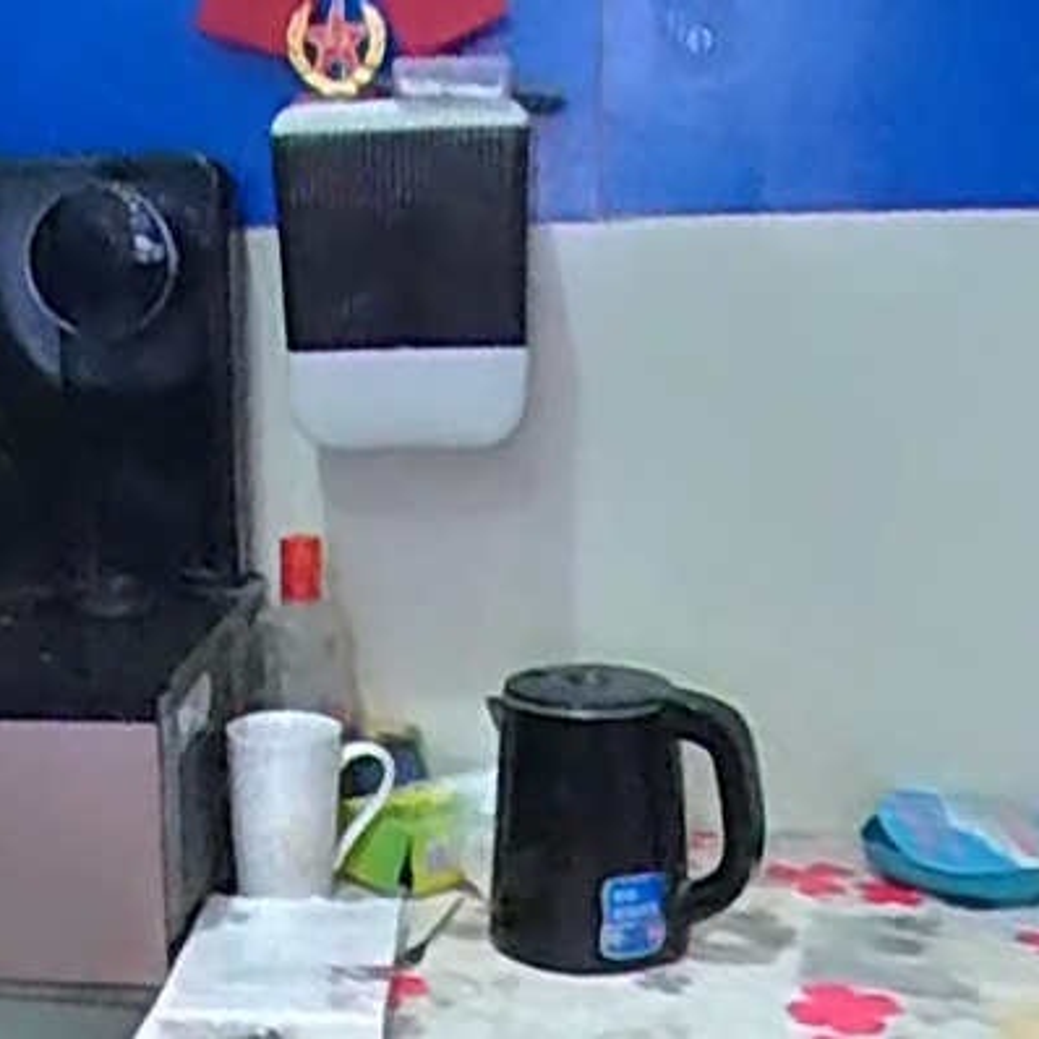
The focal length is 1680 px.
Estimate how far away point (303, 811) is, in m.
1.13
